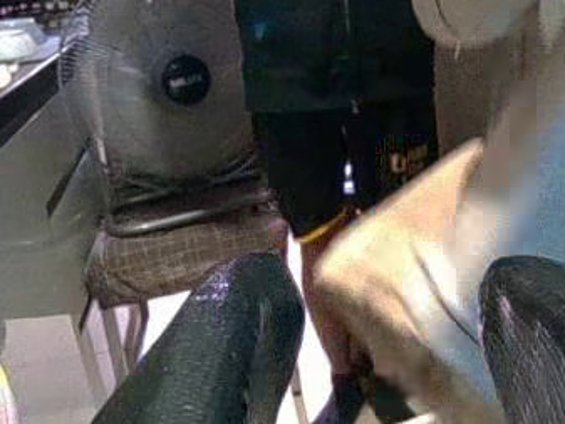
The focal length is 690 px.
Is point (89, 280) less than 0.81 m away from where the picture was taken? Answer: No
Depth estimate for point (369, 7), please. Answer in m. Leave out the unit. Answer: 0.97
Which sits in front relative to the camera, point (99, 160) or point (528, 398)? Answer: point (528, 398)
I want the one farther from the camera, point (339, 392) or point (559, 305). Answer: point (339, 392)
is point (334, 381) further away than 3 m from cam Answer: No
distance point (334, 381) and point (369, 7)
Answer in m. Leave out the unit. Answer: 0.72
